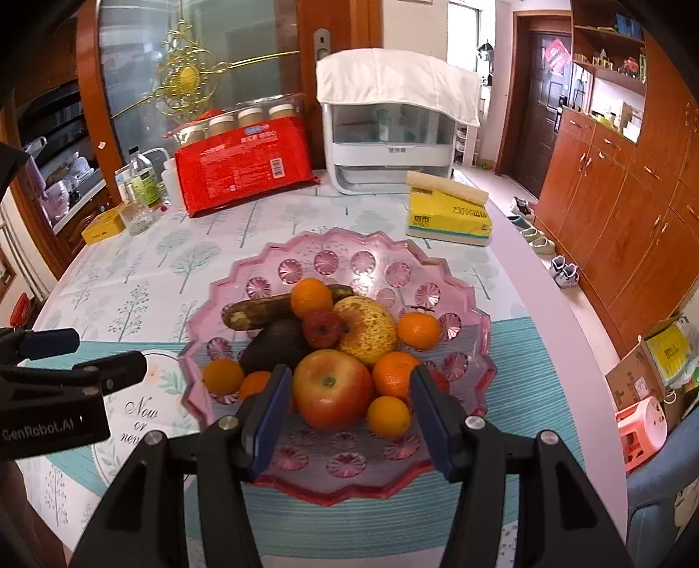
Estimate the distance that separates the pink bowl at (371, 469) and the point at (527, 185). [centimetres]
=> I get 319.4 cm.
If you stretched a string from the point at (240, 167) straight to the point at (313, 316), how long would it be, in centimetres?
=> They're about 41.7 cm apart.
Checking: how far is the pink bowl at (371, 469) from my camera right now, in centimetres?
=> Close to 15.5 cm.
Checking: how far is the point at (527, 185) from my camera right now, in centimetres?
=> I'd say 227.6 cm.
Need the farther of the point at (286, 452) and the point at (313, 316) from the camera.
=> The point at (313, 316) is further away.
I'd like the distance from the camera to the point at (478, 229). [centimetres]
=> About 36.9 cm.
